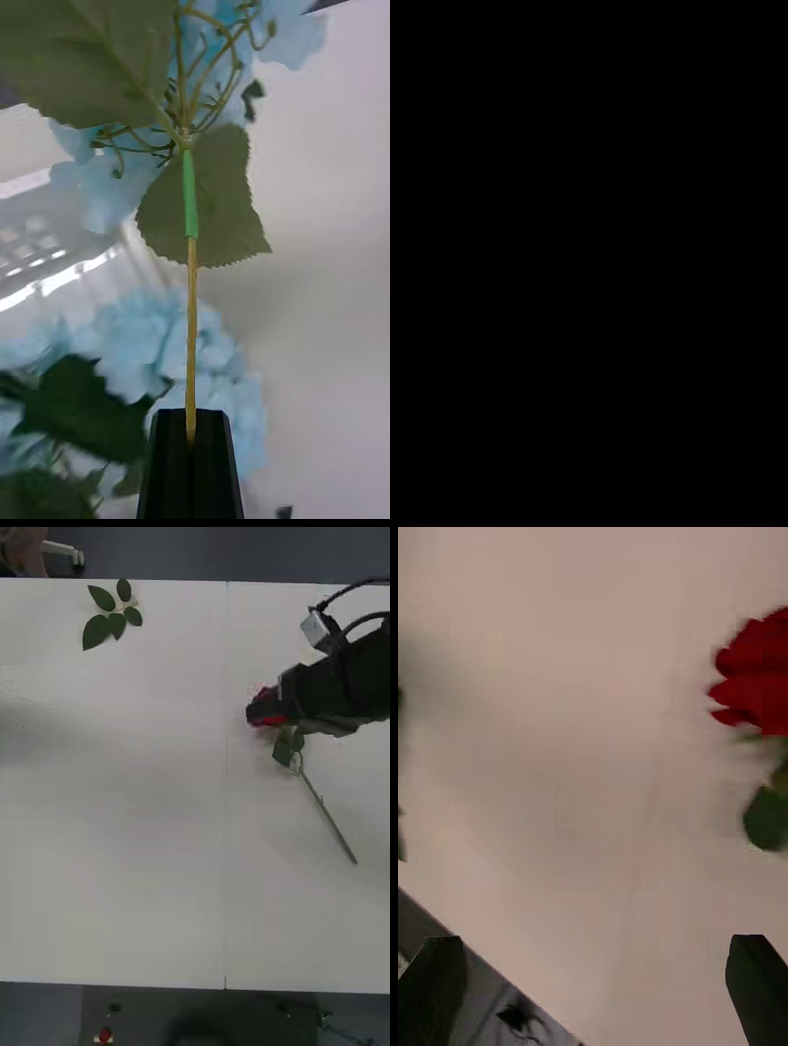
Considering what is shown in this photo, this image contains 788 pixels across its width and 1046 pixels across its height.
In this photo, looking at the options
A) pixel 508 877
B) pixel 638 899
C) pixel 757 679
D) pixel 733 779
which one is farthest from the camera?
pixel 508 877

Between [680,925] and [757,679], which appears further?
[680,925]

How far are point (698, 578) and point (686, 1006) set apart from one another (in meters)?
0.35

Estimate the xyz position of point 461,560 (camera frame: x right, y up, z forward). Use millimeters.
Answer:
(-141, 253, 350)

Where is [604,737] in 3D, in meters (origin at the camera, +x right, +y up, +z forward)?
(0.013, 0.044, 0.283)

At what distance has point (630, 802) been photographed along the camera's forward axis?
279mm

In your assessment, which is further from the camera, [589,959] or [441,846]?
[441,846]

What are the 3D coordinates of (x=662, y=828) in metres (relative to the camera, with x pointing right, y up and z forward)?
(0.061, -0.034, 0.266)

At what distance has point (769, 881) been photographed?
22.4cm

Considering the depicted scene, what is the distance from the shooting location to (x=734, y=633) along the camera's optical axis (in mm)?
209

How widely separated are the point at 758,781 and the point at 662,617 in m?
0.14

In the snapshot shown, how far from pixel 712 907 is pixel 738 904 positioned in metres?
0.02

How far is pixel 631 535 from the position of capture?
0.24 metres

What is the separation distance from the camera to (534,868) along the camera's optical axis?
37.0 centimetres

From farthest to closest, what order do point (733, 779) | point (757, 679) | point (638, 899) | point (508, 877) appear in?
1. point (508, 877)
2. point (638, 899)
3. point (733, 779)
4. point (757, 679)

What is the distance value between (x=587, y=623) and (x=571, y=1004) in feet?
1.35

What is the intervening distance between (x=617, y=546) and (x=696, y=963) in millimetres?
345

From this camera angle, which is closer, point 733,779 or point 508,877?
point 733,779

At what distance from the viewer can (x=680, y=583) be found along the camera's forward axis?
22.3 cm

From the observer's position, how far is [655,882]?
0.28m

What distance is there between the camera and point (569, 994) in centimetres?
37.6

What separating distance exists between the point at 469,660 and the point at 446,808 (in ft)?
0.69

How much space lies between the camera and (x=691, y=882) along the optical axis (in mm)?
259
